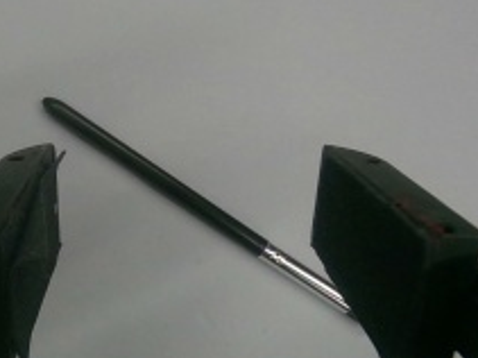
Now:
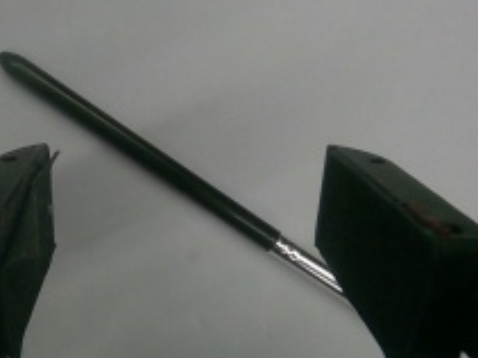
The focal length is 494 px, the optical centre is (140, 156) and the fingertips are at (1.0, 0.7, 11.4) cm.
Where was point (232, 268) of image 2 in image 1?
[227, 271]
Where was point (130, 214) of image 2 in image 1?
[136, 226]
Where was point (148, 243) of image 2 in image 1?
[153, 250]
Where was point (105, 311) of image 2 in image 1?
[111, 312]
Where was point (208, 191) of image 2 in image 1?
[205, 204]
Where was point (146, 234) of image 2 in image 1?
[151, 242]
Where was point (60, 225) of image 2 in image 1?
[67, 229]
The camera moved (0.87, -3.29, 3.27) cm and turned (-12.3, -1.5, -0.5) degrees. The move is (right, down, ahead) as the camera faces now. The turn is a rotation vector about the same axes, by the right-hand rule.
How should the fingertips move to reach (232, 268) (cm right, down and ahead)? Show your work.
Match in image 1: (227, 271)
Lens distortion: small
Corrected for the turn = (227, 271) rotated by (12.3, 1.5, 0.5) degrees = (237, 164)
Shift in y = 164 - 268 = -104 px
Pixels from centre = 164 - 156 = 8 px
Depth = (focal length * move down - pixels from centre * move ahead) / shift = (494 * (-3.29) - 8 * 3.27) / (-104) = (-1625.26 - 26.16) / (-104) = -1651.42 / (-104) = 15.9 cm
Right of the camera = (x - centre x) * depth / focal length = (232 - 140) * 15.9 / 494 = 3.0 cm
Down from the camera = (y - centre y) * depth / focal length = (268 - 156) * 15.9 / 494 = 3.6 cm
Offset = (right, down, depth) - fingertips = (3.0, 3.6, 15.9) - (1.0, 0.7, 11.4) = (2.0, 2.9, 4.5) cm
Between the fingers? no
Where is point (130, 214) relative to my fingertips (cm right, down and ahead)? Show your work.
Match in image 1: (136, 226)
Lens distortion: small
Corrected for the turn = (136, 226) rotated by (12.3, 1.5, 0.5) degrees = (149, 119)
Shift in y = 119 - 214 = -95 px
Pixels from centre = 119 - 156 = -37 px
Depth = (focal length * move down - pixels from centre * move ahead) / shift = (494 * (-3.29) - (-37) * 3.27) / (-95) = (-1625.26 - (-120.99)) / (-95) = -1504.27 / (-95) = 15.8 cm
Right of the camera = (x - centre x) * depth / focal length = (130 - 140) * 15.8 / 494 = -0.3 cm
Down from the camera = (y - centre y) * depth / focal length = (214 - 156) * 15.8 / 494 = 1.9 cm
Offset = (right, down, depth) - fingertips = (-0.3, 1.9, 15.8) - (1.0, 0.7, 11.4) = (-1.3, 1.2, 4.4) cm
Between the fingers? no
